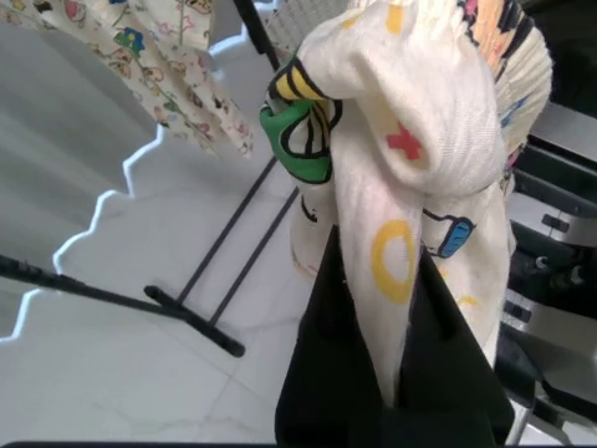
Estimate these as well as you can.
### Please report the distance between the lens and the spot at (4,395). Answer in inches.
The camera is 51.4 in from the spot at (4,395).

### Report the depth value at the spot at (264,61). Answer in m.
Around 1.597 m.

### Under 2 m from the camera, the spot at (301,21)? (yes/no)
yes

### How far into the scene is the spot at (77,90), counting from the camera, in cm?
Approximately 127.3 cm.

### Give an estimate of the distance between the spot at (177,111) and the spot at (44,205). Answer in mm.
I'd say 774 mm.

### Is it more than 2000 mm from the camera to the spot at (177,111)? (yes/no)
no

